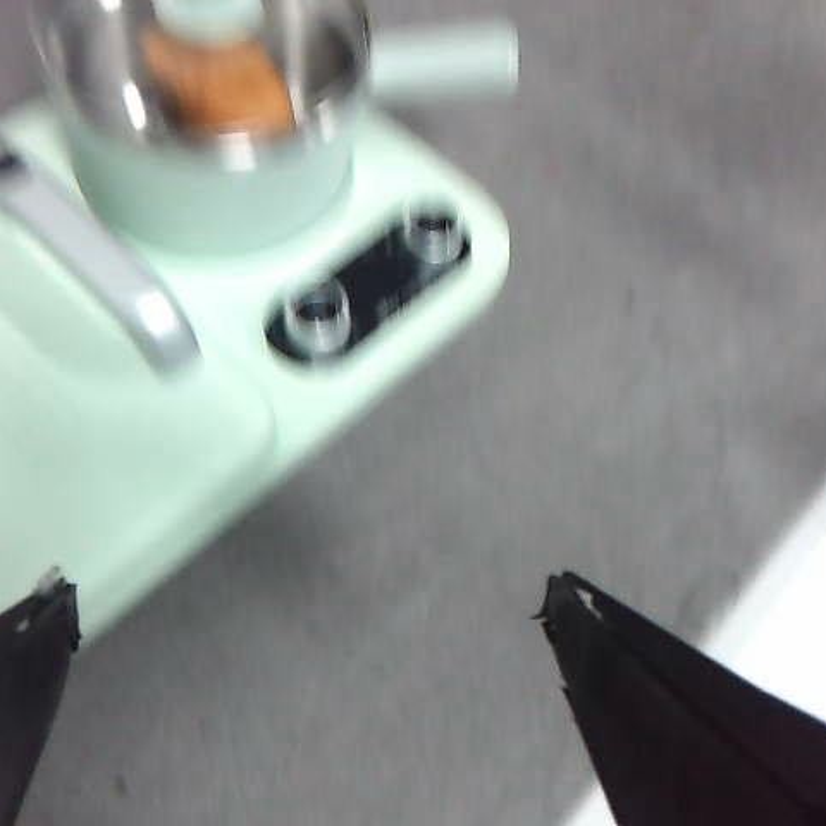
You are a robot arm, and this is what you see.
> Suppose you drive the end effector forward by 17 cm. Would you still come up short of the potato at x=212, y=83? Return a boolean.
true
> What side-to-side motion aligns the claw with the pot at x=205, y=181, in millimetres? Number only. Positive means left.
+49
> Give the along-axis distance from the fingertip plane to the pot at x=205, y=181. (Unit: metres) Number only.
0.255
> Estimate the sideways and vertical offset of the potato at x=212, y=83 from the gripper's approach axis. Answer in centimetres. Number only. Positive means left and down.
(+4.9, -8.8)
